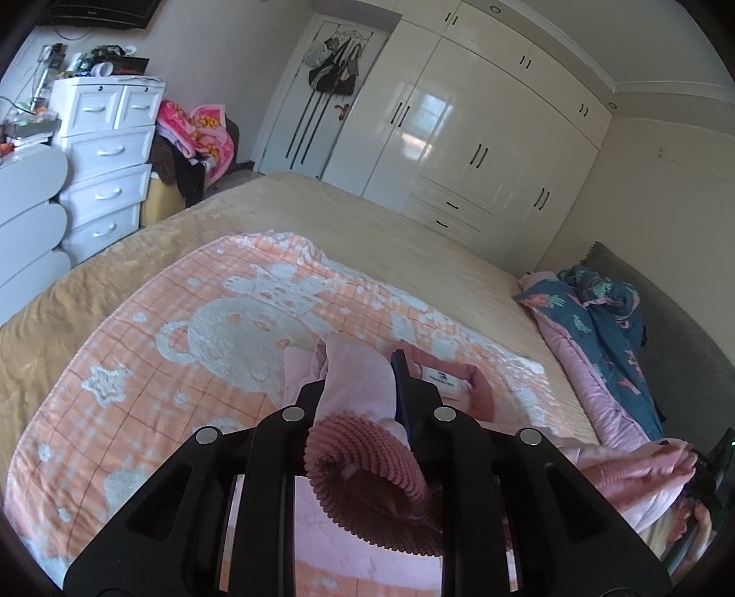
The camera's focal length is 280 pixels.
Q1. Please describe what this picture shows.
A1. A bedroom is seen from behind a black gripper holding part of a pink garment above a bed, with drawers, a door and a white wardrobe in the background.

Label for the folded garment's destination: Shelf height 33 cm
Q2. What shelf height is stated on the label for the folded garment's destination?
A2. 33 cm

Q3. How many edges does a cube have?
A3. Twelve

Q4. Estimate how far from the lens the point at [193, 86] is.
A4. 1.260 meters

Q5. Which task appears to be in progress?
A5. Handling or folding a garment

